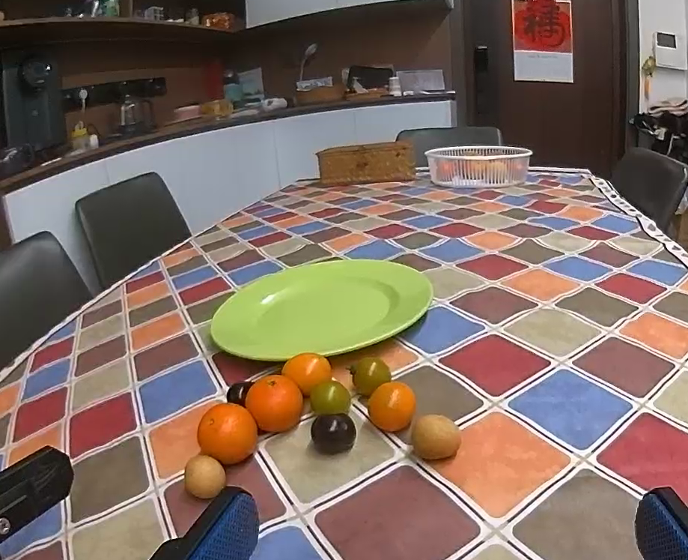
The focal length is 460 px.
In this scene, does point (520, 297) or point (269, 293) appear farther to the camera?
point (269, 293)

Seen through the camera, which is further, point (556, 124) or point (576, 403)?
point (556, 124)

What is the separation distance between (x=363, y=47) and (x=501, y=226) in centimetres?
198.8

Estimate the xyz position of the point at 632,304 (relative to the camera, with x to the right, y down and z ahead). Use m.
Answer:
(0.289, 0.018, 0.402)

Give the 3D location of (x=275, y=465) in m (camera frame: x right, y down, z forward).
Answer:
(-0.048, 0.115, 0.276)

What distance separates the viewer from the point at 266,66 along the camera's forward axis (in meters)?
2.471

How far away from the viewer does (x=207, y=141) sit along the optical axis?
1.773m

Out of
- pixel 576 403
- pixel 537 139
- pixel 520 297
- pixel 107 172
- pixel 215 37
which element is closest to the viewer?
pixel 576 403

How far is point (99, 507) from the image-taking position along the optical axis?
0.256 meters

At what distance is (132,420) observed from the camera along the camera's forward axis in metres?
0.347

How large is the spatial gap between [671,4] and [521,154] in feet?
6.194

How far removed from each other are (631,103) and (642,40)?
378 mm

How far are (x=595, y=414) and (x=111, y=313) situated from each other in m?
0.608

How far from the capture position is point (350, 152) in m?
1.202

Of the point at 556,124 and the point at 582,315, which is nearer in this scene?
the point at 582,315

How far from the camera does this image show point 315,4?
2019 mm

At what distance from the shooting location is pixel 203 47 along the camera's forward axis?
7.520 ft

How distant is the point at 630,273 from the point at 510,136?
2191 millimetres

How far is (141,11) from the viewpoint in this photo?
5.654 ft

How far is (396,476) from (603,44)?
2.703 metres

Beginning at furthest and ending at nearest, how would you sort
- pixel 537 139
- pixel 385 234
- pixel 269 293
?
pixel 537 139
pixel 385 234
pixel 269 293

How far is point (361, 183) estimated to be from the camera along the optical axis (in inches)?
48.04

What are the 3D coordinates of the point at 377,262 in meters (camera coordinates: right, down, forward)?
(0.039, -0.020, 0.537)
